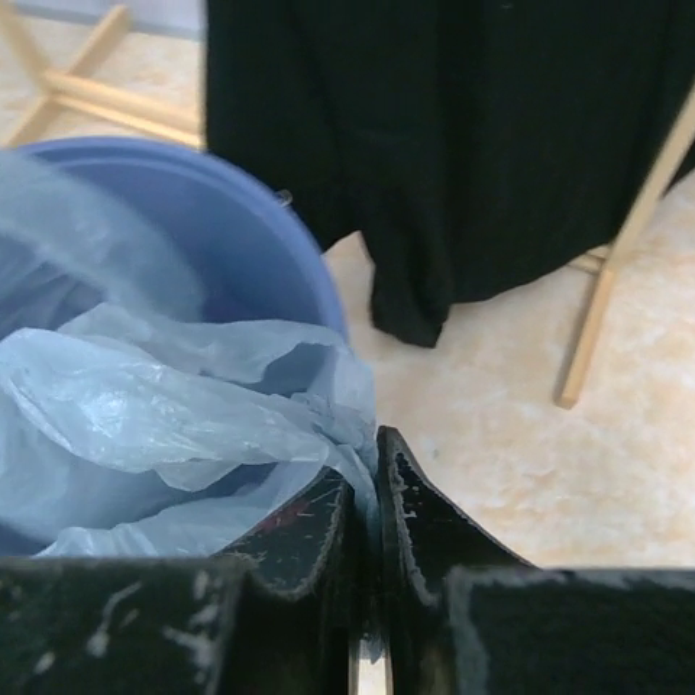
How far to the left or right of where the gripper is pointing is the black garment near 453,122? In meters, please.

right: 0.037

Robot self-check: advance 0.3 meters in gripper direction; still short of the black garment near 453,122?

no

